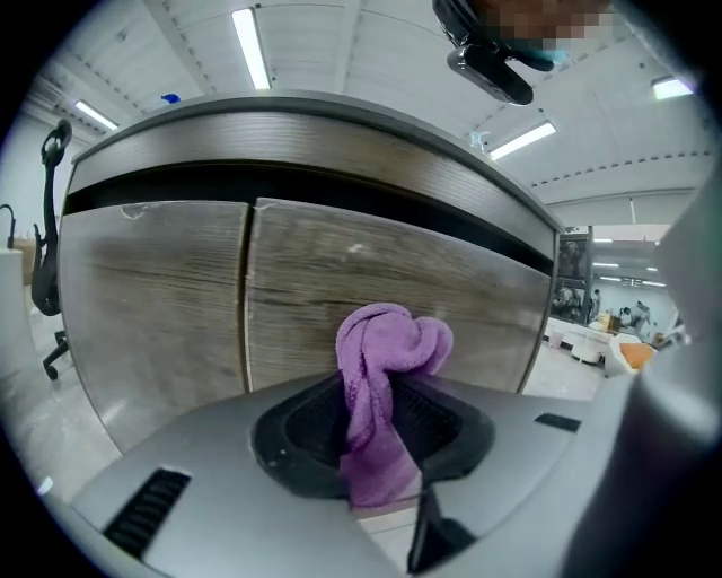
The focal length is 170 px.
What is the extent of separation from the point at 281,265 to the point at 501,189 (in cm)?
22.1

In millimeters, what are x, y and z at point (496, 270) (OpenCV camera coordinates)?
(137, -19, 149)

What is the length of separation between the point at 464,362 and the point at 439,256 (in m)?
0.116

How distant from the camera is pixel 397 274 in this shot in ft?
0.415

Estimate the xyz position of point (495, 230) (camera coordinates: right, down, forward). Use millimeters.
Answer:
(132, -58, 141)

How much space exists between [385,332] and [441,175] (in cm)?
13.2

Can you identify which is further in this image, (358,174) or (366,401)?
(358,174)

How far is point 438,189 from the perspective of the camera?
0.120 m

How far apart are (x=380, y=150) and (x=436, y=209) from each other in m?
0.063

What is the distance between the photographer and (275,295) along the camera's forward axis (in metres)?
0.110

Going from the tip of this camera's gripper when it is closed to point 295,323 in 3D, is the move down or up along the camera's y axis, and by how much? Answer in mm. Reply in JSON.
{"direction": "up", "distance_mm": 28}

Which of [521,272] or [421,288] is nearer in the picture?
[421,288]

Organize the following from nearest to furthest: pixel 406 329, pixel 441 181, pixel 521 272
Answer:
pixel 406 329
pixel 441 181
pixel 521 272

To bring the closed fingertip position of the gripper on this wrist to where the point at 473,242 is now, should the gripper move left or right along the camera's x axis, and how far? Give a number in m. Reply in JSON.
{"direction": "right", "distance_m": 0.096}

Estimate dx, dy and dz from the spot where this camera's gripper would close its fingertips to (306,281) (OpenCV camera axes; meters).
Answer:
(-0.048, -0.058, 0.003)

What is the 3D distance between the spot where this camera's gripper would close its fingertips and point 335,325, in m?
0.041

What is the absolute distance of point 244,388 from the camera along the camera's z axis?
4.39 inches

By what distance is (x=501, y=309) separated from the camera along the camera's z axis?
0.519ft

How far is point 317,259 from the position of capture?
113 mm

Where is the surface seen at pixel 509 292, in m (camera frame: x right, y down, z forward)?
(0.164, 0.005, 0.158)

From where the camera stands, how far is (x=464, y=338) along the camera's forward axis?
5.92 inches

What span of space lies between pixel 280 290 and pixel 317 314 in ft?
0.101

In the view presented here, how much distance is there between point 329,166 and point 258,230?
0.213 feet

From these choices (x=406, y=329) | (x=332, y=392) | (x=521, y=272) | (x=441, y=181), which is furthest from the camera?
(x=521, y=272)

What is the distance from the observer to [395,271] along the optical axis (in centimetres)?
12.6

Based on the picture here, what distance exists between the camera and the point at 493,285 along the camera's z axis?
15.1 centimetres
